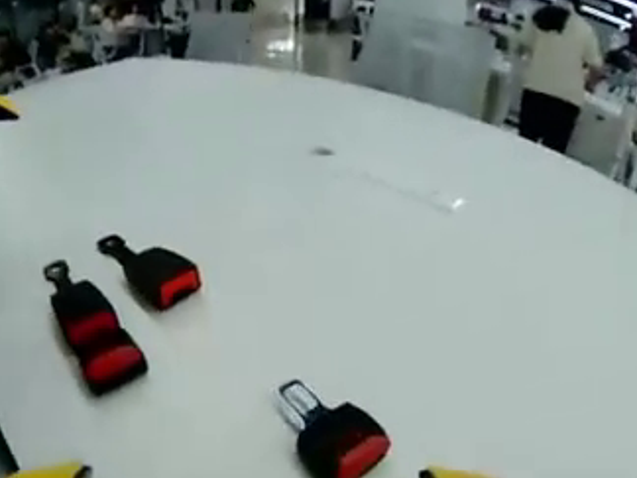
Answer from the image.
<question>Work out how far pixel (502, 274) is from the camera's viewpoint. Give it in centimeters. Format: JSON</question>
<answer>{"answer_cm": 47.2}</answer>
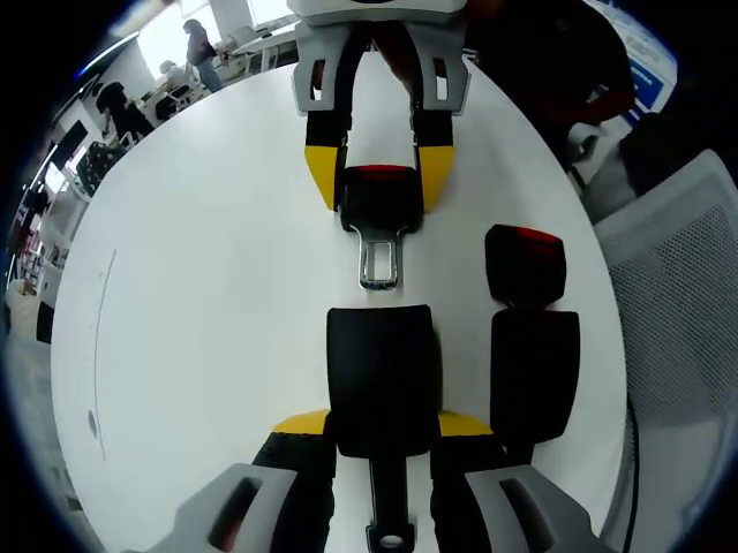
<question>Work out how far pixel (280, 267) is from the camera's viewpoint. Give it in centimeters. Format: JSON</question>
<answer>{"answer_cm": 15.2}</answer>
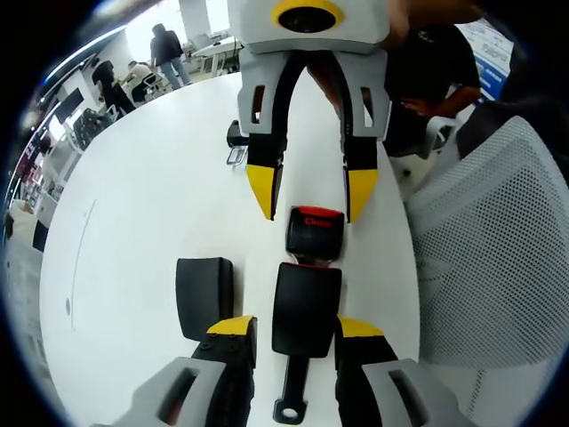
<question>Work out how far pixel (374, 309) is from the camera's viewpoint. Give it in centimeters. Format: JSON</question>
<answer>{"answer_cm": 15.1}</answer>
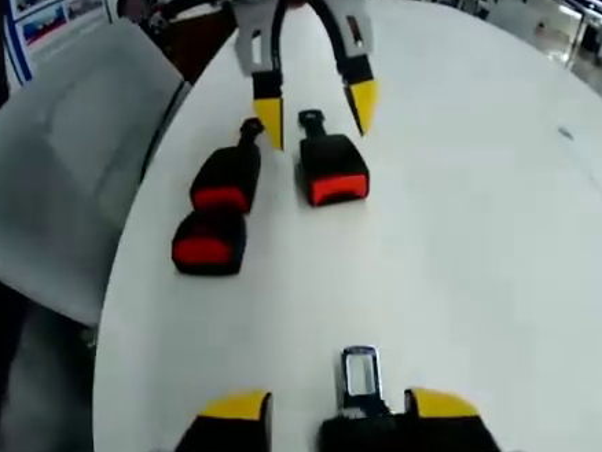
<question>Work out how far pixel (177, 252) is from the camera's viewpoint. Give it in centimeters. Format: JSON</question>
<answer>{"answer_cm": 19.2}</answer>
